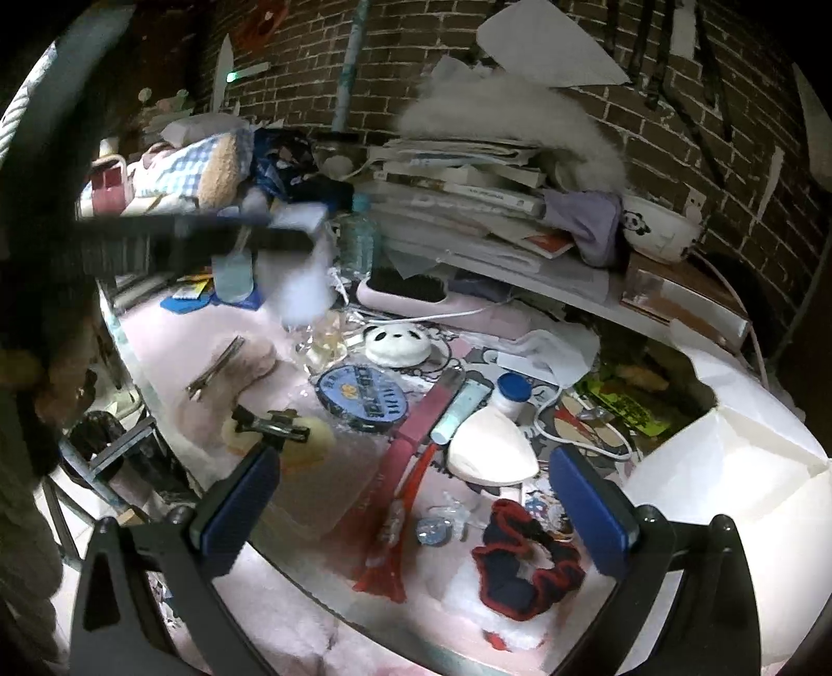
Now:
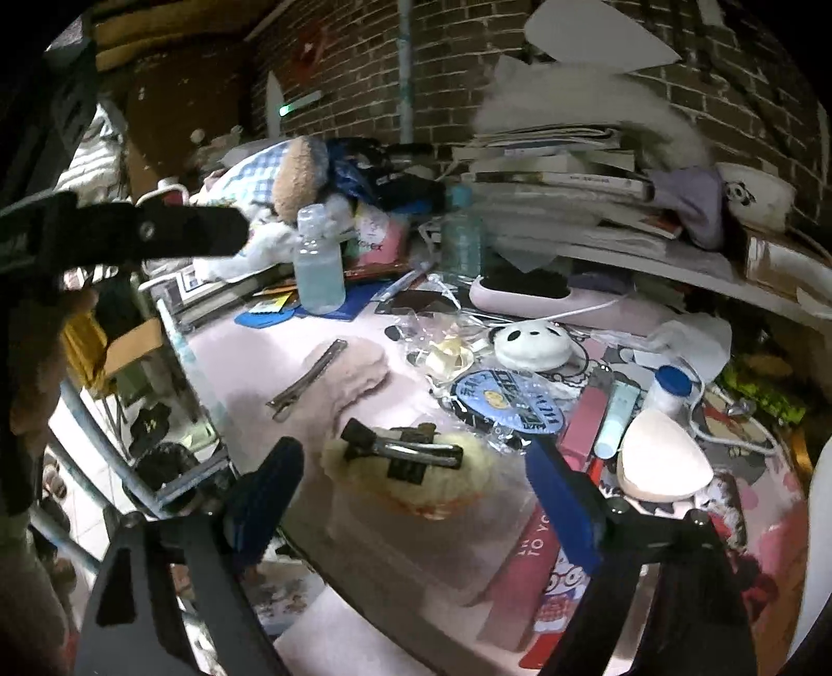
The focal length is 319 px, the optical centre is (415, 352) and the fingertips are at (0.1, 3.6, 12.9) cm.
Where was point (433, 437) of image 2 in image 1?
[293, 420]
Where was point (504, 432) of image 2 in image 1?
[349, 418]
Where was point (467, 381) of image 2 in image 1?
[331, 375]
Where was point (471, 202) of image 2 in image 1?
[371, 206]
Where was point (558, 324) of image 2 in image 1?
[427, 325]
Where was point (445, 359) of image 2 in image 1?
[322, 353]
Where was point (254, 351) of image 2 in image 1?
[175, 337]
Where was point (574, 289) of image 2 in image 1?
[451, 293]
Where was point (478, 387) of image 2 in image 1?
[338, 380]
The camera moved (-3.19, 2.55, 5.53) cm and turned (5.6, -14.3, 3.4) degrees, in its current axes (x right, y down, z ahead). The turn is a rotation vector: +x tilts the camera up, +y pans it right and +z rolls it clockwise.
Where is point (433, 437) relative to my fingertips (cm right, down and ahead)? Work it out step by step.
Match in image 1: (293, 420)
Lens distortion: too large to triangulate
Depth by eye ≈ 12.8 cm
Right of the camera = (x − centre x) × depth ÷ focal length = (433 − 415) × 12.8 ÷ 319 = 0.7 cm
Down from the camera = (y − centre y) × depth ÷ focal length = (437 − 352) × 12.8 ÷ 319 = 3.4 cm
From the fingertips = (right, down, depth) − fingertips = (0.7, 3.4, 12.8) − (0.1, 3.6, 12.9) = (0.6, -0.2, -0.1) cm
Between the fingers? yes
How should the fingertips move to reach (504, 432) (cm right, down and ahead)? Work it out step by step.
Match in image 1: (349, 418)
Lens distortion: too large to triangulate
Depth by eye ≈ 14.7 cm
Right of the camera ≈ 4.3 cm
Down from the camera ≈ 3.9 cm
From the fingertips = (right, down, depth) − fingertips = (4.3, 3.9, 14.7) − (0.1, 3.6, 12.9) = (4.2, 0.3, 1.8) cm
Between the fingers? no
